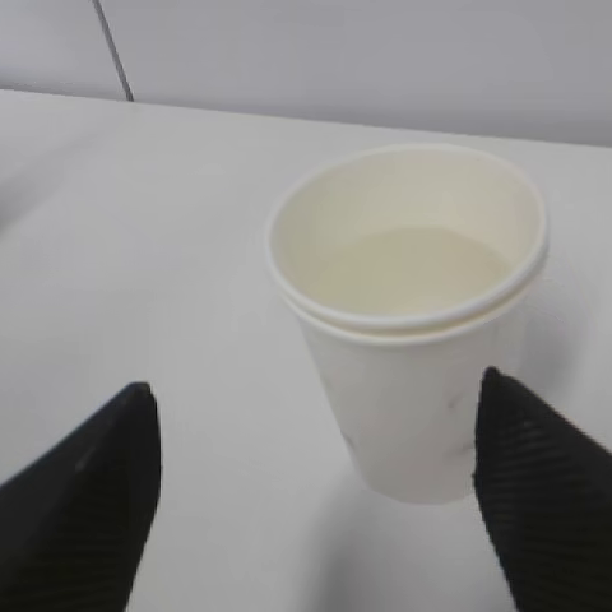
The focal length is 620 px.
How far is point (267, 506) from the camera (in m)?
0.203
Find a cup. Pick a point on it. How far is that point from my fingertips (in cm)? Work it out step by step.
Where the fingertips would meet: at (316, 414), depth ≈ 12.1 cm
Cup: at (406, 249), depth ≈ 19.7 cm
Forward = object depth − fingertip depth = 19.7 − 12.1 = 7.6 cm
Right of the fingertips ≈ 2.7 cm
Down from the fingertips ≈ -3.6 cm
Distance = √(forward² + right² + down²) = √(7.6² + 2.7² + (-3.6)²) = 8.8 cm
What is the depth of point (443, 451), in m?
0.175
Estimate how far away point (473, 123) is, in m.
0.371
